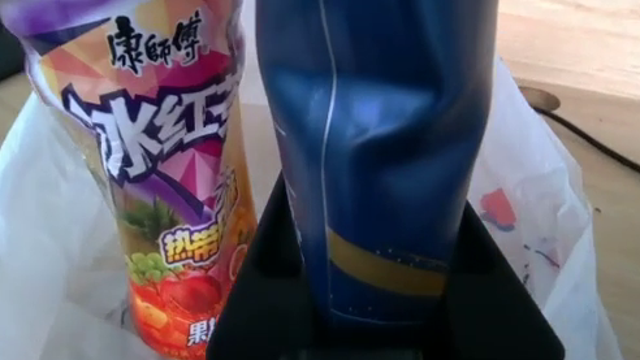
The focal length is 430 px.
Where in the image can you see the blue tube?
(375, 126)

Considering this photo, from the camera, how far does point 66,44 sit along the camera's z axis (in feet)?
0.307

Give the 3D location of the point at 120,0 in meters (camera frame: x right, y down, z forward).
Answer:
(-0.043, -0.038, 0.089)

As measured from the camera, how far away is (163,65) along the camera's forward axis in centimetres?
10.3

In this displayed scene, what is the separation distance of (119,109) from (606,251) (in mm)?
257

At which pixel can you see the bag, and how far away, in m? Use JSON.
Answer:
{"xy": [539, 229], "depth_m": 0.201}

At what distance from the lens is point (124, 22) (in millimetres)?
92

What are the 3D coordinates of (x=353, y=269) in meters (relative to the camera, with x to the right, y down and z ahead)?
(0.005, 0.013, 0.064)

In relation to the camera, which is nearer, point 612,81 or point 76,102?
point 76,102

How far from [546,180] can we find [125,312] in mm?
210

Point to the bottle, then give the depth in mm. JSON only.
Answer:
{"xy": [141, 152], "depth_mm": 117}

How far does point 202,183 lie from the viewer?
0.132 m

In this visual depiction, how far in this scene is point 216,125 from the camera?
0.124 meters

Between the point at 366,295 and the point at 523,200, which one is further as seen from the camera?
the point at 523,200

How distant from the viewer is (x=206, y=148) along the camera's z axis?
126mm

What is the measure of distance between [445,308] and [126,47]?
0.285ft

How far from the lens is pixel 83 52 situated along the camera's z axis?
3.72 inches

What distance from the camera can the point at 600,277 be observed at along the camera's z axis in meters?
0.224

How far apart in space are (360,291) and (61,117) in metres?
0.094

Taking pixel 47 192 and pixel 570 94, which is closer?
pixel 47 192
